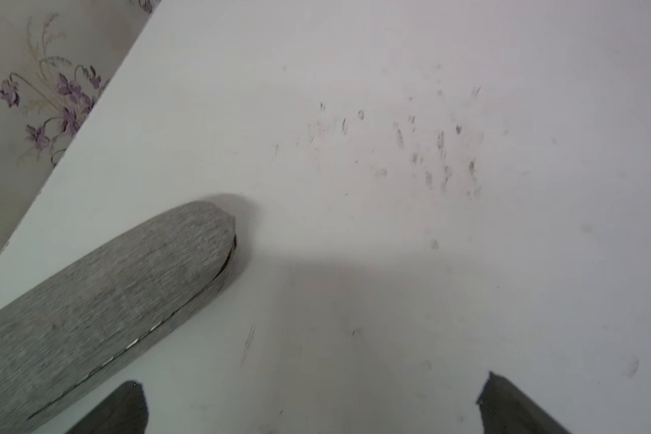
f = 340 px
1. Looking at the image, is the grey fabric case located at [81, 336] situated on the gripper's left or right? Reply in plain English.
Relative to my fingers, the grey fabric case located at [81, 336] is on my left.
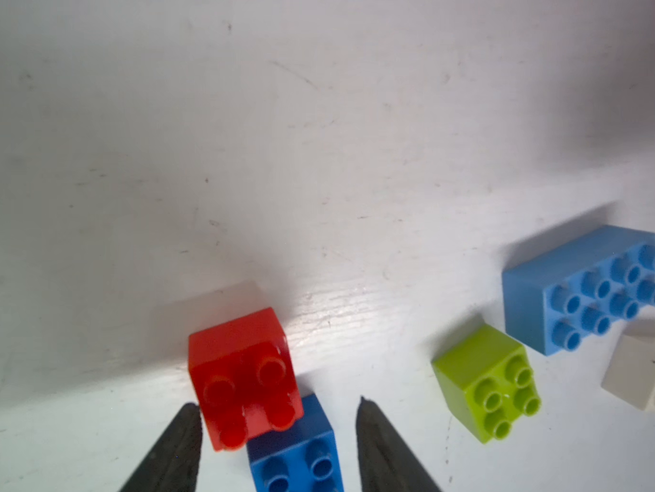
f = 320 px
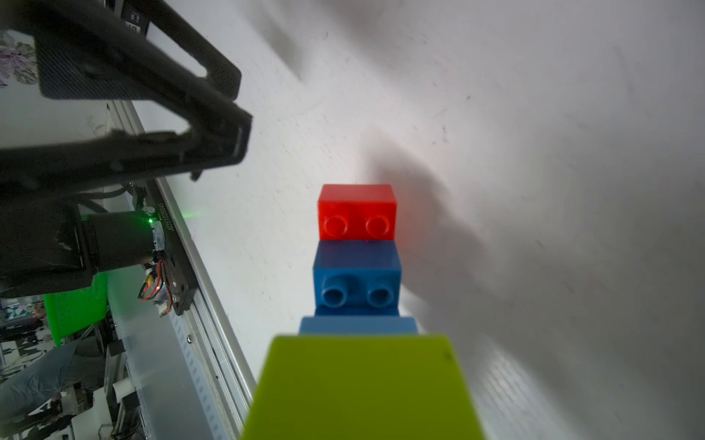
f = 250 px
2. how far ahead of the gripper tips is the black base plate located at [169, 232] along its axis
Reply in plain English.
Along the gripper's pointing direction, the black base plate located at [169, 232] lies ahead of the fingertips by 19.5 centimetres.
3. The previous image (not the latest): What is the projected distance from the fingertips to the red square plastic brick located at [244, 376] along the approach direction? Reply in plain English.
In the gripper's forward direction, the gap from the tips to the red square plastic brick located at [244, 376] measures 0.9 centimetres.
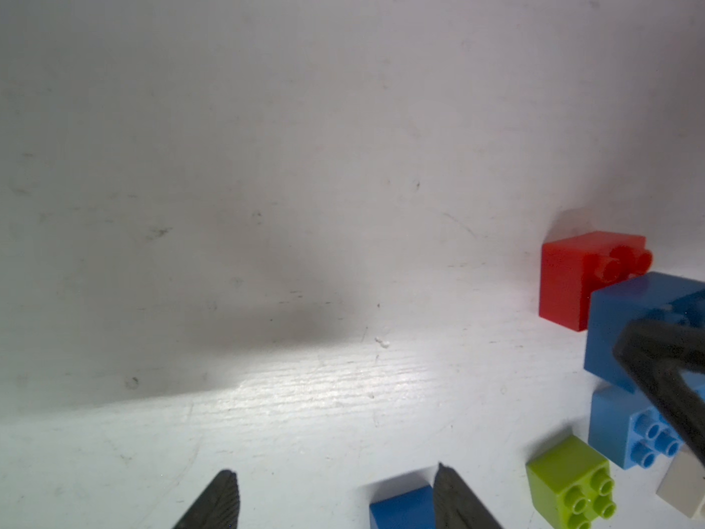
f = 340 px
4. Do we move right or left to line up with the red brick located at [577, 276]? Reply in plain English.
Aligning the TCP with the red brick located at [577, 276] requires a shift to the right.
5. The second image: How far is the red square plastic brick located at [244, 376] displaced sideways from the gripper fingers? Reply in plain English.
Taken left-right from the claw, the red square plastic brick located at [244, 376] is located 1.2 centimetres to the left.
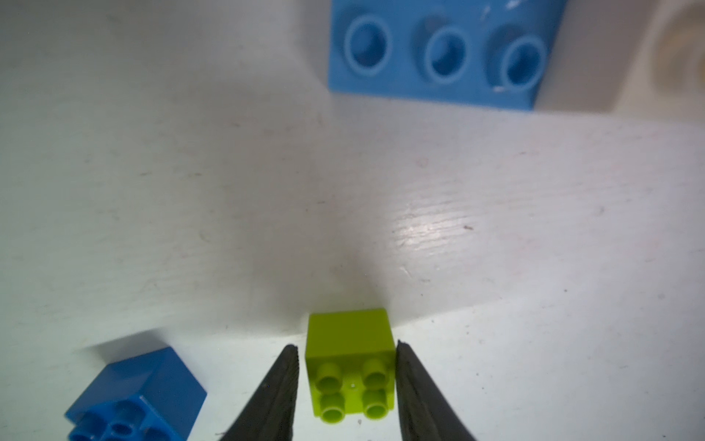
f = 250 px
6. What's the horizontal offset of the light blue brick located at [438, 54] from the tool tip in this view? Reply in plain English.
Measured sideways from the fingers, the position of the light blue brick located at [438, 54] is 2.3 centimetres to the right.
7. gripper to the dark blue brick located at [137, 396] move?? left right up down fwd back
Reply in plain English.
Expressed in the hand's own frame, the displacement to the dark blue brick located at [137, 396] is 7.6 centimetres to the left, 0.6 centimetres down and 1.0 centimetres back.
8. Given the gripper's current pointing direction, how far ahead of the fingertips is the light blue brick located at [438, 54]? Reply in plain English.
Only counting the approach direction, the light blue brick located at [438, 54] is forward of the fingertip plane by 1.2 centimetres.
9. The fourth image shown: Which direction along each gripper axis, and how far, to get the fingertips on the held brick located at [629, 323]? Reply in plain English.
The three-part move needed to put the fingertips on the held brick located at [629, 323] is 9.7 centimetres to the right, 3.0 centimetres up and 3.5 centimetres forward.
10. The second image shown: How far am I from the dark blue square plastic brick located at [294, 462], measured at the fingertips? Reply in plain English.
The Euclidean distance from the gripper fingertips to the dark blue square plastic brick located at [294, 462] is 2.9 centimetres.
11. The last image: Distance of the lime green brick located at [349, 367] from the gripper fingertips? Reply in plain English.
Distance from the claw tips to the lime green brick located at [349, 367] is estimated at 0.9 centimetres.
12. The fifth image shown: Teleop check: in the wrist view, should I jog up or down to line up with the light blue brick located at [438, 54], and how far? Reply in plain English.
Seen from the wrist camera, the light blue brick located at [438, 54] sits off the gripper axis vertically, at 9.4 centimetres up.
